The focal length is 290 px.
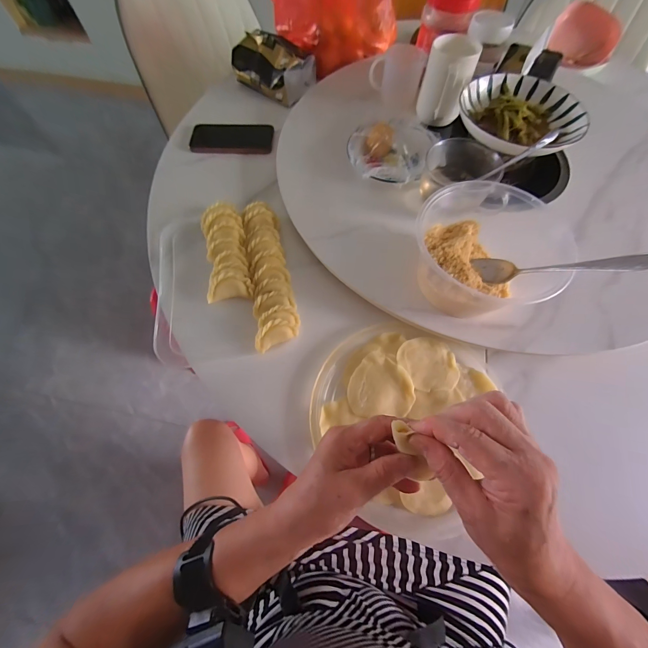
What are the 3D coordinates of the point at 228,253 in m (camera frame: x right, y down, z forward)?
(-0.141, -0.104, 0.422)

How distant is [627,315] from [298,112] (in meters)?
0.60

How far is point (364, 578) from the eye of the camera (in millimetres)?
452

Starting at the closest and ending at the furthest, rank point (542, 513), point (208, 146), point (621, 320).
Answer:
point (542, 513), point (621, 320), point (208, 146)

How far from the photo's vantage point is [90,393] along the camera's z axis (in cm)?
115.2

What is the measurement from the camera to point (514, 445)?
0.20 metres

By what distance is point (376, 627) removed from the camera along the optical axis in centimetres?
32.3

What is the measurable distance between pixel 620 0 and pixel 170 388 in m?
1.94

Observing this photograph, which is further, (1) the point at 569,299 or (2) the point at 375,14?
(2) the point at 375,14

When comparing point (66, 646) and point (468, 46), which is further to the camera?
point (468, 46)

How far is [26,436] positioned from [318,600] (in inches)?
52.06

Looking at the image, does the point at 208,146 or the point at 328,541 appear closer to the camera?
the point at 328,541

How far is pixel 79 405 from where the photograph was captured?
1076 mm

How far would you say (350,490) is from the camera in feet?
0.72

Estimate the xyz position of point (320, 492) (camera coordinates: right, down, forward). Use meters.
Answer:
(-0.002, 0.131, 0.221)

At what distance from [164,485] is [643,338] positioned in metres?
1.39

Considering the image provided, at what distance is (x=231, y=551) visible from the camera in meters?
0.24

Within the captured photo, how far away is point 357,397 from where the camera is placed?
35.0cm

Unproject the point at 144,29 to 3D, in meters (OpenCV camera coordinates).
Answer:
(-0.513, -0.839, 0.816)

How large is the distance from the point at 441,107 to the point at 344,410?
51.6 cm

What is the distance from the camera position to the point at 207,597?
239mm

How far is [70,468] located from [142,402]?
30.1 centimetres

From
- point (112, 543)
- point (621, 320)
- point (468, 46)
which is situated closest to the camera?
point (621, 320)
